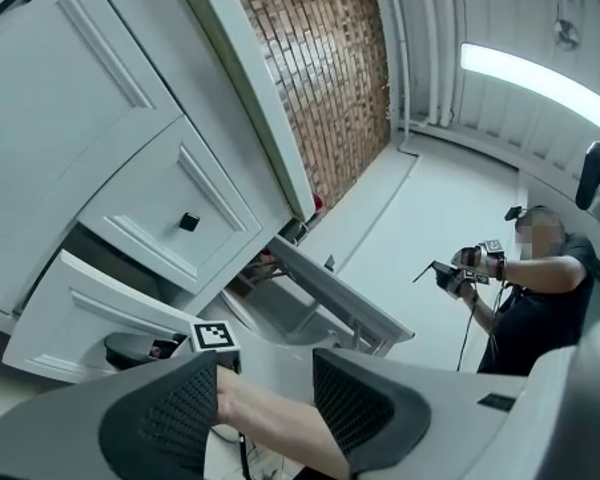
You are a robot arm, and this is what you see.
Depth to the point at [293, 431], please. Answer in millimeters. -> Roughly 170 millimeters.
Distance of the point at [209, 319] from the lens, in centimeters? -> Roughly 66.7 centimeters.
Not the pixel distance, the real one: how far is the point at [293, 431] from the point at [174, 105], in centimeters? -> Roughly 44.0 centimeters.
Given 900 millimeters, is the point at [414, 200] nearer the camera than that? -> No.
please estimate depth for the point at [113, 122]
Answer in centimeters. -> Roughly 17.1 centimeters.
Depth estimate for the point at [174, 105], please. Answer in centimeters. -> Roughly 21.9 centimeters.
